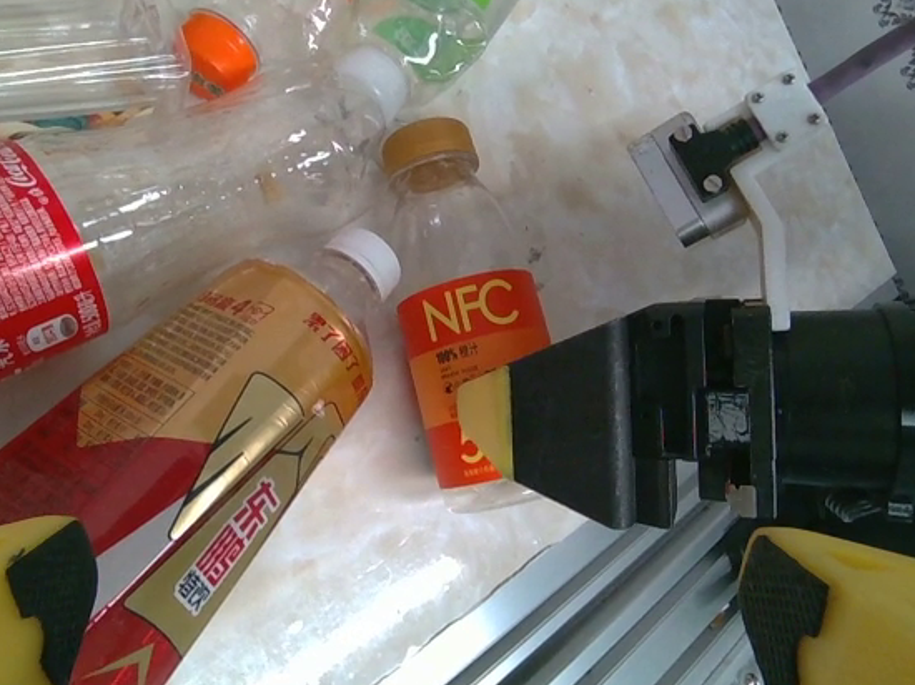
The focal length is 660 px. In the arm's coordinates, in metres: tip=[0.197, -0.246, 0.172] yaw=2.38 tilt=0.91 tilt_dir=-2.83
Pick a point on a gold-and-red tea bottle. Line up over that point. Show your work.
Gold-and-red tea bottle: at (240, 444)
Where the gripper would land: (224, 540)
Error right in the picture ≈ 0.001 m
Error up in the picture ≈ 0.025 m
Picture right, in the arm's axes = (cos(yaw), sin(yaw)) = (cos(2.38), sin(2.38)) = (-0.724, 0.690)
Picture up, in the arm's axes = (-sin(yaw), cos(yaw)) = (-0.690, -0.724)
Move = error right · picture right + error up · picture up = 0.001 · (-0.724, 0.690) + 0.025 · (-0.690, -0.724) = (-0.018, -0.017) m
Goal = tip + move = (0.197, -0.246) + (-0.018, -0.017) = (0.179, -0.263) m
Distance to move = √((-0.018)² + (-0.017)²) = 0.025 m
Lined up already (within 0.02 m)? 0.025 ≥ 0.02, so no
